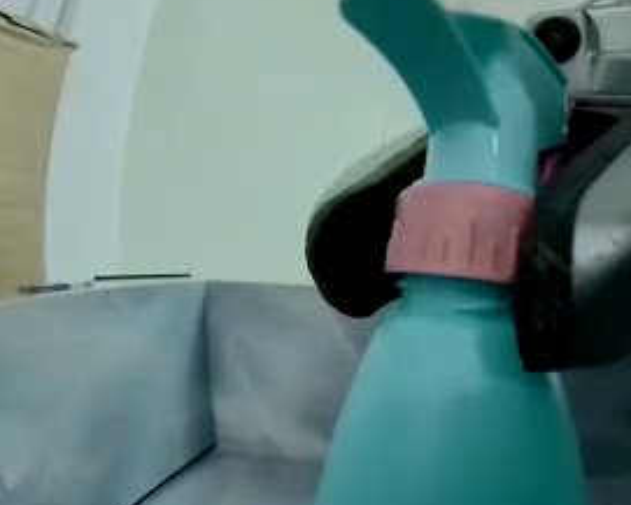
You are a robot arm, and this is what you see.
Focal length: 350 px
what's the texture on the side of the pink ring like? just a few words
raised vertical ridges
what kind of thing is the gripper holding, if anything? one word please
bottle
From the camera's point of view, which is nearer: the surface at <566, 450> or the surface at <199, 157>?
Looks like the surface at <566, 450>.
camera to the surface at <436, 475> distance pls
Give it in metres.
The surface at <436, 475> sits about 0.044 metres away.
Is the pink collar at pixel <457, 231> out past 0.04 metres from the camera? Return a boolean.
true
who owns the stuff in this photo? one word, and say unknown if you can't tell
unknown
